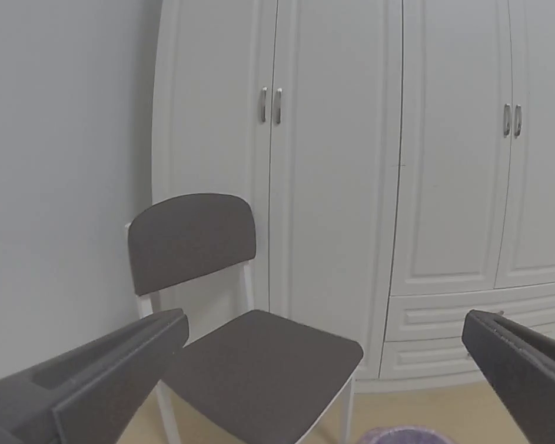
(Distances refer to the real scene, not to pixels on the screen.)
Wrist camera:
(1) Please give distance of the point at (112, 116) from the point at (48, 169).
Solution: About 0.350 meters
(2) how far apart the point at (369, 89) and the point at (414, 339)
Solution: About 0.879 meters
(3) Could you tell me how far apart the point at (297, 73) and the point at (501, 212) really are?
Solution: About 0.821 meters
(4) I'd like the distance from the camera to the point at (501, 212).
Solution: About 0.864 meters
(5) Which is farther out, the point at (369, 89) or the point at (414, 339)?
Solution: The point at (414, 339)
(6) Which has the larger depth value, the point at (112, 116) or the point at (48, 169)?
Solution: The point at (112, 116)
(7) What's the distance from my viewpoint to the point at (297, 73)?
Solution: About 0.840 meters
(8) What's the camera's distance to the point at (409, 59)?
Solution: About 0.781 meters
